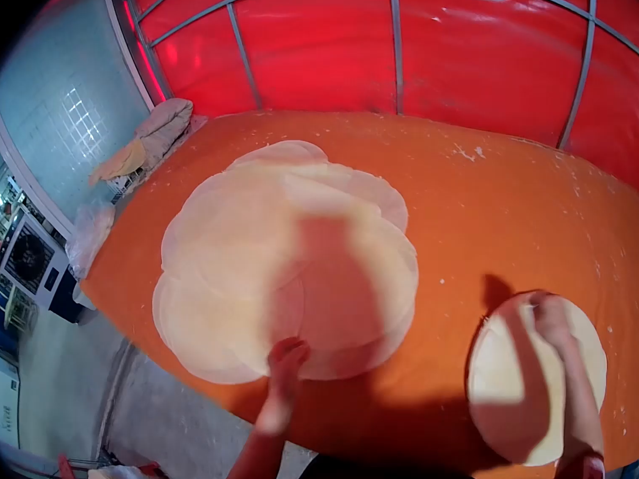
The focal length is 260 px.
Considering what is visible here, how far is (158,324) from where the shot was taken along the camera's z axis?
0.604 meters

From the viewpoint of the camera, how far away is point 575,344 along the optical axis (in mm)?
210

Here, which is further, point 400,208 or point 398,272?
point 400,208

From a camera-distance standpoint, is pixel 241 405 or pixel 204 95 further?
pixel 204 95

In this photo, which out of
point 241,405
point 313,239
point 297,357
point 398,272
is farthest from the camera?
point 313,239

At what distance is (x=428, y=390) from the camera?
1.307 feet

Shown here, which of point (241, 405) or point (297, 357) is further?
point (241, 405)

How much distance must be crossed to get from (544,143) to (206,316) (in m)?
1.566

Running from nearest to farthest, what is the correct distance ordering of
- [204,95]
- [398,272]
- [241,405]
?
[241,405]
[398,272]
[204,95]

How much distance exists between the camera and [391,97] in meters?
1.017

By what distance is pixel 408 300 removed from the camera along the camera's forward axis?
52.6 centimetres

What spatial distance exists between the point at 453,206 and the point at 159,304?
0.888 m

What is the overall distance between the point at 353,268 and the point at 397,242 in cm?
12.8

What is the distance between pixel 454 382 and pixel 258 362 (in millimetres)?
405

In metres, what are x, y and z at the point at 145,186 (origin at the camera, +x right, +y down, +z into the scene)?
(-0.966, -0.313, 1.179)

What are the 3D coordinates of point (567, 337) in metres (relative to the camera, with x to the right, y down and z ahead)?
(0.353, 0.133, 0.221)

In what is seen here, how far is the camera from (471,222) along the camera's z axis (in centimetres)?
61.4

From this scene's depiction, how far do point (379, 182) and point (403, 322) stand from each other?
0.430 m

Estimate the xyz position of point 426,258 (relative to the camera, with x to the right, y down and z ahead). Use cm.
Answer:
(25.1, 4.2, 57.6)

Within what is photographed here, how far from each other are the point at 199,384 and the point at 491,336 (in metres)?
0.641

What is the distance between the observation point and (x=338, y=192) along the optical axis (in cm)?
75.5

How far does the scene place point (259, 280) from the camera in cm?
62.0

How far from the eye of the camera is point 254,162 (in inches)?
37.19
